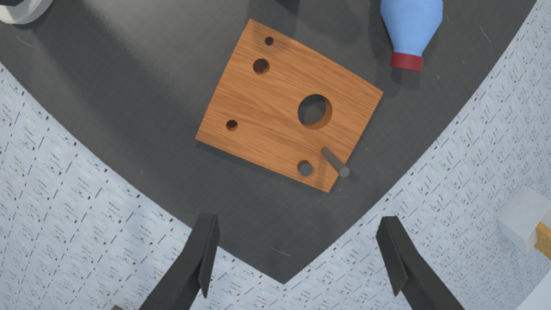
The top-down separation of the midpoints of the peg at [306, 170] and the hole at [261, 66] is 10 cm.
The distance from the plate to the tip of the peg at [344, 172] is 5 cm.
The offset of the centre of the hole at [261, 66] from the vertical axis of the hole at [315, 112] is 6 cm.
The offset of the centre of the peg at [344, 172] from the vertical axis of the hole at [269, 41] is 11 cm.
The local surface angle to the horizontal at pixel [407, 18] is 48 degrees.
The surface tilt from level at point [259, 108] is 0 degrees.
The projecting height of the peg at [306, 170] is 1 cm.
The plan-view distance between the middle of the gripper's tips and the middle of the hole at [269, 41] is 7 cm.
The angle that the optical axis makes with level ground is 68 degrees.
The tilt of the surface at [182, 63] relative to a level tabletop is 0 degrees.
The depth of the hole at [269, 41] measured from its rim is 1 cm.
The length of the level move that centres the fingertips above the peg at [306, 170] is 5 cm.
